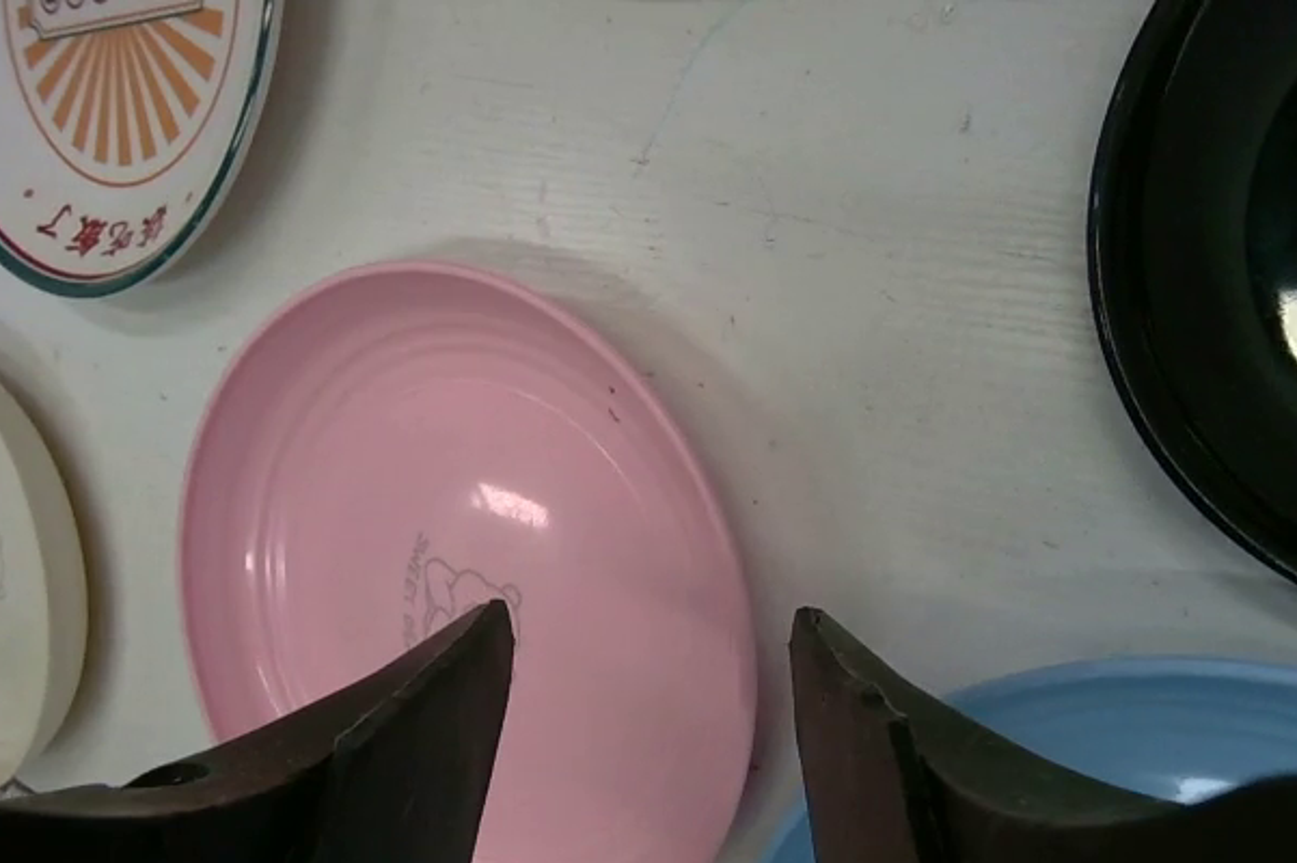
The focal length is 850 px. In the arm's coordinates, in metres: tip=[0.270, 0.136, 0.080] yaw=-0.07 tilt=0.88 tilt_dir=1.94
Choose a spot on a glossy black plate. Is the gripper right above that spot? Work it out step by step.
Glossy black plate: at (1233, 177)
Spot straight below the gripper: (780, 571)
Gap right in the image ≈ 0.088 m
Gap up in the image ≈ 0.079 m
Image right, in the arm's axes = (cos(yaw), sin(yaw)) = (cos(-0.07), sin(-0.07)) = (0.998, -0.070)
Image up, in the arm's axes = (-sin(yaw), cos(yaw)) = (0.070, 0.998)
Move = gap right * image right + gap up * image up = 0.088 * (0.998, -0.070) + 0.079 * (0.070, 0.998) = (0.093, 0.073) m
Goal = tip + move = (0.270, 0.136) + (0.093, 0.073) = (0.363, 0.209) m
Distance to move = sqrt(0.093^2 + 0.073^2) = 0.118 m
Lined up (within 0.02 m)? 0.118 >= 0.02, so no
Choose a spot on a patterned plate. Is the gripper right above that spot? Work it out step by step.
Patterned plate: at (126, 98)
Spot straight below the gripper: (780, 571)
Gap right in the image ≈ -0.238 m
Gap up in the image ≈ 0.147 m
Image right, in the arm's axes = (cos(yaw), sin(yaw)) = (cos(-0.07), sin(-0.07)) = (0.998, -0.070)
Image up, in the arm's axes = (-sin(yaw), cos(yaw)) = (0.070, 0.998)
Move = gap right * image right + gap up * image up = -0.238 * (0.998, -0.070) + 0.147 * (0.070, 0.998) = (-0.227, 0.163) m
Goal = tip + move = (0.270, 0.136) + (-0.227, 0.163) = (0.043, 0.299) m
Distance to move = sqrt((-0.227)^2 + 0.163^2) = 0.279 m
Lined up (within 0.02 m)? 0.279 >= 0.02, so no
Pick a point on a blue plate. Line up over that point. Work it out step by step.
Blue plate: at (1166, 728)
Spot straight below the gripper: (780, 571)
Gap right in the image ≈ 0.085 m
Gap up in the image ≈ -0.023 m
Image right, in the arm's axes = (cos(yaw), sin(yaw)) = (cos(-0.07), sin(-0.07)) = (0.998, -0.070)
Image up, in the arm's axes = (-sin(yaw), cos(yaw)) = (0.070, 0.998)
Move = gap right * image right + gap up * image up = 0.085 * (0.998, -0.070) + (-0.023) * (0.070, 0.998) = (0.083, -0.029) m
Goal = tip + move = (0.270, 0.136) + (0.083, -0.029) = (0.353, 0.107) m
Distance to move = sqrt(0.083^2 + (-0.029)^2) = 0.088 m
Already lined up (within 0.02 m)? 0.088 >= 0.02, so no
